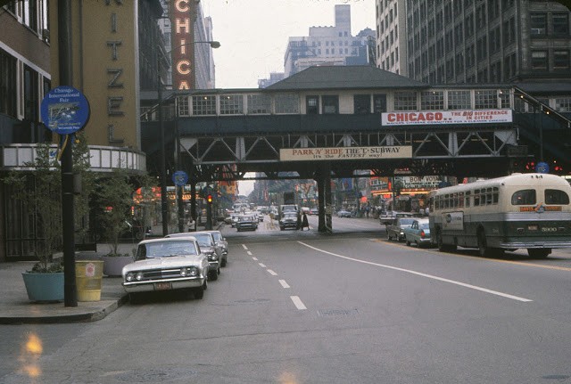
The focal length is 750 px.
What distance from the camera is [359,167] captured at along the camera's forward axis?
67188mm

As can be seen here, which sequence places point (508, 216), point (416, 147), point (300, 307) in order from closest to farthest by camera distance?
point (300, 307), point (508, 216), point (416, 147)

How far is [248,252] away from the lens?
39.1 meters

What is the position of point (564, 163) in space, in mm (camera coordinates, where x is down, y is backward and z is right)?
(-2213, -58312, 21608)

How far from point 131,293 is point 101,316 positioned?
2836mm

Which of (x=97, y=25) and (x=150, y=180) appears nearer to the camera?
(x=150, y=180)

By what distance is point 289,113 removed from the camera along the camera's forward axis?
2153 inches

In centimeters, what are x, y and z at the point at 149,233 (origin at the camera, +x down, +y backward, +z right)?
(238, -4272, -772)

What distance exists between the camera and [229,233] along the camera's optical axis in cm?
7144

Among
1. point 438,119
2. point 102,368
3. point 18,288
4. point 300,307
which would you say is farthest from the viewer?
point 438,119

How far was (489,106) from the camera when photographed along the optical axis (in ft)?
181

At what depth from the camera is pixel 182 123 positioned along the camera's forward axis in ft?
175

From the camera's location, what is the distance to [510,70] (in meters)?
76.8

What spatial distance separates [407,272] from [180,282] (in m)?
8.01

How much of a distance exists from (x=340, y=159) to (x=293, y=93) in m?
6.25

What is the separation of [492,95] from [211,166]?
84.9 feet

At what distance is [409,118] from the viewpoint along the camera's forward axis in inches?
2109

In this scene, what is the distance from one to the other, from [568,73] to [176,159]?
1729 inches

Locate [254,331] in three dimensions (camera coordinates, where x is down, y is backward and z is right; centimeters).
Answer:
(214, -1150, -47)

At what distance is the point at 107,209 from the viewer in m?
27.1

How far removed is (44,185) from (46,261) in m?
1.68

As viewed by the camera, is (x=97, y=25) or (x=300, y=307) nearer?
(x=300, y=307)

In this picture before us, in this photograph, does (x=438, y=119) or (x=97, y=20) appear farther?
(x=438, y=119)
